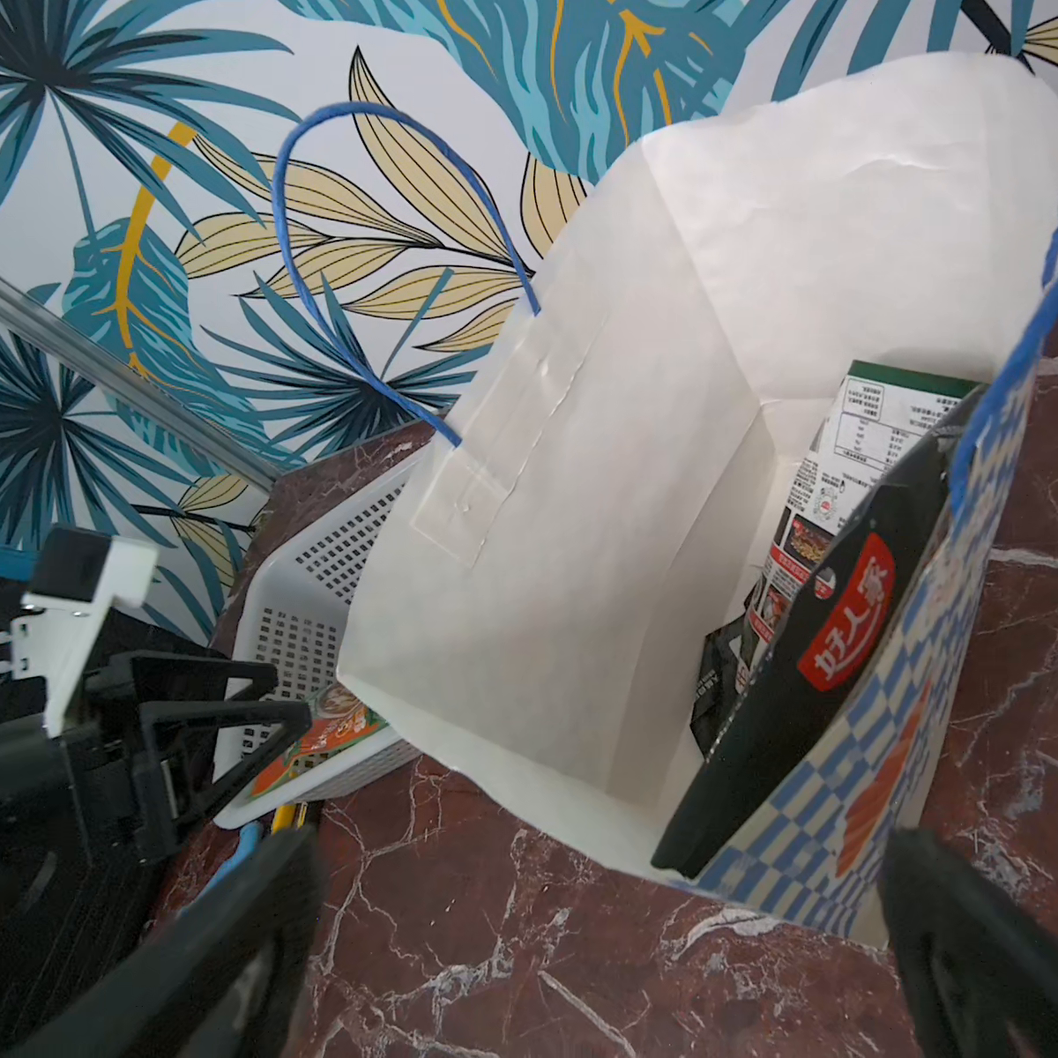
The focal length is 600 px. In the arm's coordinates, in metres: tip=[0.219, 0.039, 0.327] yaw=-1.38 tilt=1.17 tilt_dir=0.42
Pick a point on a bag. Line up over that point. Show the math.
Bag: pixel (590, 459)
Where the gripper would land: (878, 964)
Gap right in the image ≈ -0.075 m
Gap up in the image ≈ 0.216 m
Image right, in the arm's axes = (cos(yaw), sin(yaw)) = (cos(-1.38), sin(-1.38)) = (0.190, -0.982)
Image up, in the arm's axes = (-sin(yaw), cos(yaw)) = (0.982, 0.190)
Move = gap right × image right + gap up × image up = -0.075 × (0.190, -0.982) + 0.216 × (0.982, 0.190) = (0.198, 0.115) m
Goal = tip + move = (0.219, 0.039) + (0.198, 0.115) = (0.417, 0.154) m
Length of the move = √(0.198² + 0.115²) = 0.229 m
Already lined up (within 0.02 m)? 0.229 ≥ 0.02, so no
